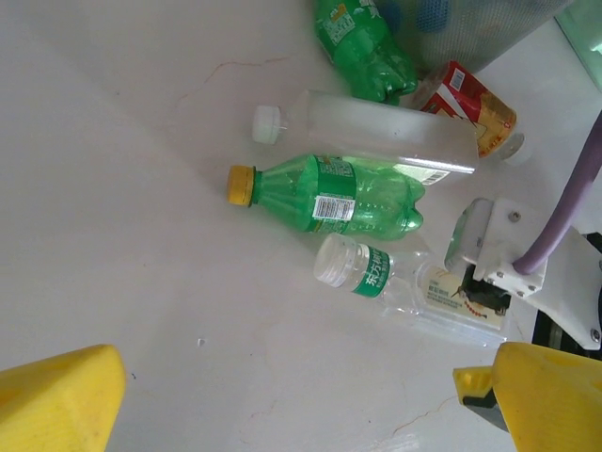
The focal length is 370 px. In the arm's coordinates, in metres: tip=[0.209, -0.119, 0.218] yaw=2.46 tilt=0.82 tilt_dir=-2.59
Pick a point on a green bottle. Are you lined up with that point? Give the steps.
Green bottle: at (354, 35)
Going straight down, the gripper lands at: (217, 351)
Offset right in the image: about 0.100 m
Offset up in the image: about 0.275 m
Image right, in the arm's axes = (cos(yaw), sin(yaw)) = (cos(2.46), sin(2.46)) = (-0.777, 0.630)
Image up, in the arm's axes = (-sin(yaw), cos(yaw)) = (-0.630, -0.777)
Move = offset right * image right + offset up * image up = 0.100 * (-0.777, 0.630) + 0.275 * (-0.630, -0.777) = (-0.251, -0.151) m
Goal = tip + move = (0.209, -0.119) + (-0.251, -0.151) = (-0.042, -0.270) m
Length of the move = sqrt((-0.251)^2 + (-0.151)^2) = 0.293 m
Lined up (within 0.02 m)? 0.293 >= 0.02, so no
